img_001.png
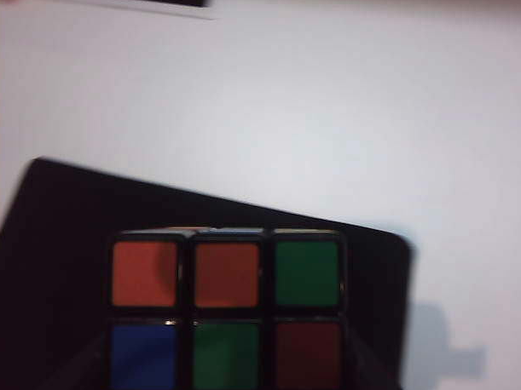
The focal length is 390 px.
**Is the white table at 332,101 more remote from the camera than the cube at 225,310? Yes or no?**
yes

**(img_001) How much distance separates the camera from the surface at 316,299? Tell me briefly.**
Depth: 9.4 centimeters.

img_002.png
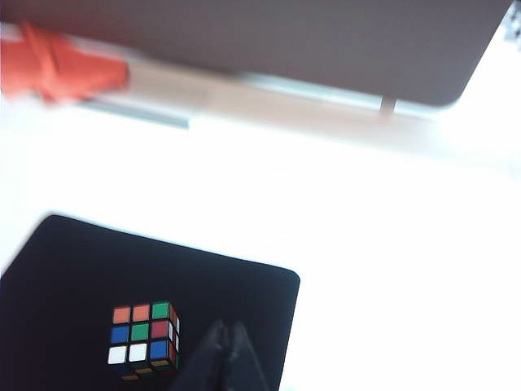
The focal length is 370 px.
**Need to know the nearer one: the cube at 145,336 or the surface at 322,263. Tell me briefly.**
The cube at 145,336 sits closer.

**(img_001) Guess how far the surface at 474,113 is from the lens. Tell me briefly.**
I'd say 32.8 centimeters.

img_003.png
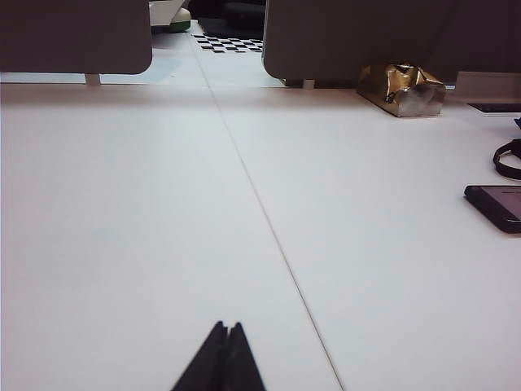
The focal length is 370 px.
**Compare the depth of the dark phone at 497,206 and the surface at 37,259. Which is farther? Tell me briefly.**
the dark phone at 497,206

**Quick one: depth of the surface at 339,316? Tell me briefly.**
That's 27.6 centimeters.

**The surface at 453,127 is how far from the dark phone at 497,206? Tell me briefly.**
I'd say 28.5 centimeters.

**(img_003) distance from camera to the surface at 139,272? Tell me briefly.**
29.3 centimeters or so.

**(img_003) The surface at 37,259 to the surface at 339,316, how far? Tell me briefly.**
Approximately 23.9 centimeters.

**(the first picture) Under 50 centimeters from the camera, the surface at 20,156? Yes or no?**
yes

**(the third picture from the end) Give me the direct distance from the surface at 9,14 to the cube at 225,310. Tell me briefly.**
roughly 52.5 centimeters

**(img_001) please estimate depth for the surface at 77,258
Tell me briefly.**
Looks like 34.4 centimeters.

